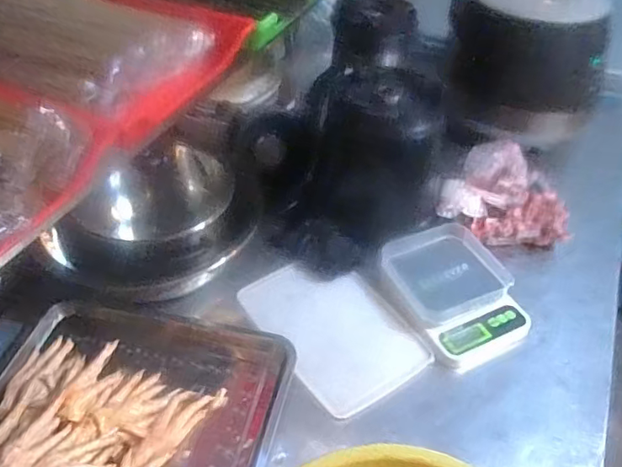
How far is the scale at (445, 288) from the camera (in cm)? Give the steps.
Endpoints: (407, 235), (505, 353)
Real span ≈ 21.9 cm
Span in the image = √((505 − 407)² + (353 − 235)²) = 153 px
Focal length ≈ 560 px
Distance from the camera = focal length × real span / span in the image = 560 × 21.9 / 153 = 80.2 cm
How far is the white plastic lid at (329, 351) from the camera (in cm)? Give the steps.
Endpoints: (281, 266), (388, 396)
Real span ≈ 22.6 cm
Span in the image = √((388 − 281)² + (396 − 266)²) = 168 px
Distance from the camera = focal length × real span / span in the image = 560 × 22.6 / 168 = 75.3 cm
